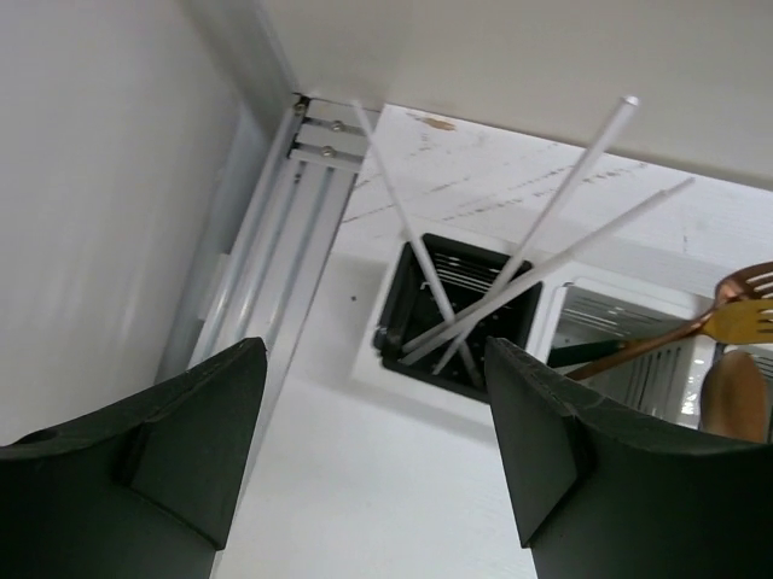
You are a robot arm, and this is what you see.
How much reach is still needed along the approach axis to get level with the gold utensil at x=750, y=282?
Roughly 3.0 inches.
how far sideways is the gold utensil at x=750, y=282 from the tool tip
Roughly 7.6 inches to the right for the gold utensil at x=750, y=282.
